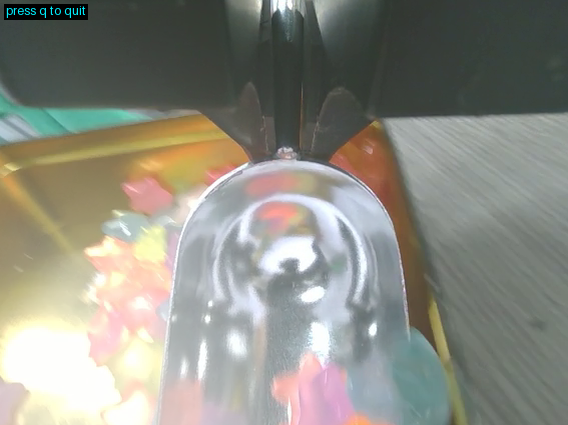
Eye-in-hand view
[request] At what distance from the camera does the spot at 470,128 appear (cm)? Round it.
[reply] 16
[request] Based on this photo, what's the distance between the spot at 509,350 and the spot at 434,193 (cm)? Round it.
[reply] 7
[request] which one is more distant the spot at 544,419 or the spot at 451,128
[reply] spot at 451,128
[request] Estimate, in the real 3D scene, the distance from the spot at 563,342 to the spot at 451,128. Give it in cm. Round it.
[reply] 10
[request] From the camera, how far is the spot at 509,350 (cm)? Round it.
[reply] 11
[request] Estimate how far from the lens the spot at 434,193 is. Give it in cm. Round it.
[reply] 16
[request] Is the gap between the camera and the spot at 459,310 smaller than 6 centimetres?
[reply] no
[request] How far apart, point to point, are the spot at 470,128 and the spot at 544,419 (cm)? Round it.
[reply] 11
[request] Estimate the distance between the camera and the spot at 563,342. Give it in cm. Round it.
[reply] 10
